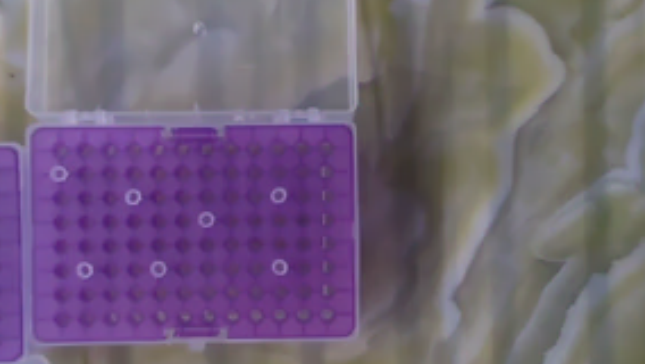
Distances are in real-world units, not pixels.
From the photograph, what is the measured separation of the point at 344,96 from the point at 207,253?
0.095 meters

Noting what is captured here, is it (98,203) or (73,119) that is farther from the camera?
(73,119)

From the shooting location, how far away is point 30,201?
1.258ft

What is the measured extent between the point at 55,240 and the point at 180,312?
0.053 meters

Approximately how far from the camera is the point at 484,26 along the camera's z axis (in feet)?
1.414

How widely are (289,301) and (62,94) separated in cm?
13.3

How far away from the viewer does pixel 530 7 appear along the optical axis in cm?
43.2

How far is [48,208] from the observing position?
1.233 feet

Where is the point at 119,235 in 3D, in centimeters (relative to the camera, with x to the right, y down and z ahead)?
(-7.5, 2.0, 37.6)

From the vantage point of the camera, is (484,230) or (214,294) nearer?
(214,294)

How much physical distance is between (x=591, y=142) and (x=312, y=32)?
12.5cm

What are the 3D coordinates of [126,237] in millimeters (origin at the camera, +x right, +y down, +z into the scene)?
(-72, 21, 376)

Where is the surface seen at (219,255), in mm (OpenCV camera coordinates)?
(-38, 27, 376)

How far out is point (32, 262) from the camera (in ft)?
1.228

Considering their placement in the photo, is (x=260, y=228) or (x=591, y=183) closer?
(x=260, y=228)

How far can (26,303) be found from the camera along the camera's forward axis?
1.246ft

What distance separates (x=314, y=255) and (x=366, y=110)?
3.10 inches

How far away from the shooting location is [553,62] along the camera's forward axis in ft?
1.414

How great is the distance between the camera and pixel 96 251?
0.376 m

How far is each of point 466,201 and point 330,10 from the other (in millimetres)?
97

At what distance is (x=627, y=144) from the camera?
430mm
